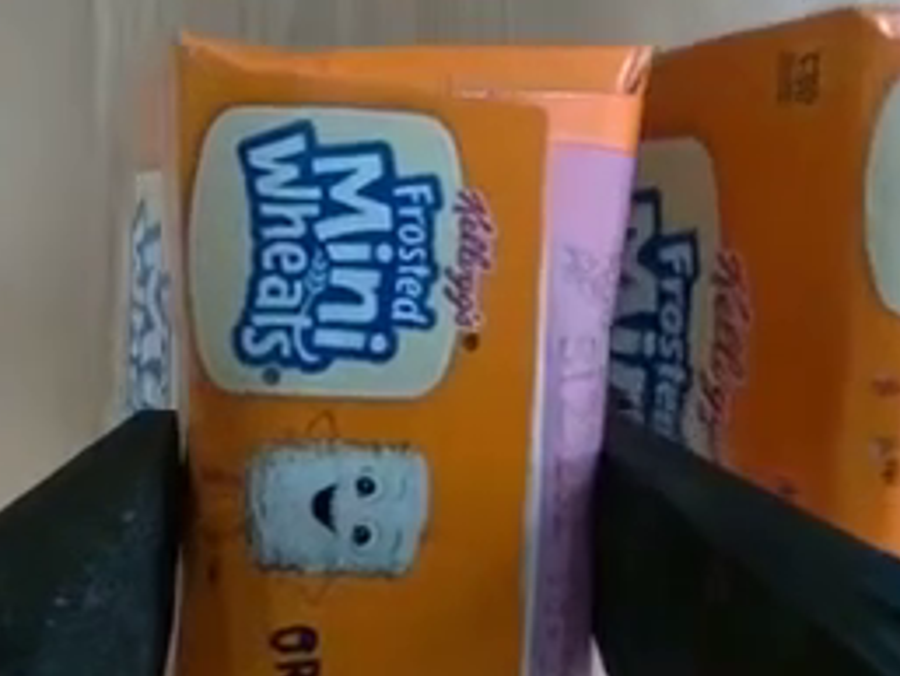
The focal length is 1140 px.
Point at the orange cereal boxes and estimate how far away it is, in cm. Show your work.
Pixel: (390, 443)
Edges: (186, 455), (588, 469)
Apparent span = sqrt((588 - 186)^2 + (469 - 455)^2) = 402 px
True span ≈ 3.3 cm
Distance from the camera = focal length * true span / apparent span = 1140 * 3.3 / 402 = 9.4 cm
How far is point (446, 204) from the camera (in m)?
0.090
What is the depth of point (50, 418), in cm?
25.2
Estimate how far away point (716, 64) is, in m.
0.124
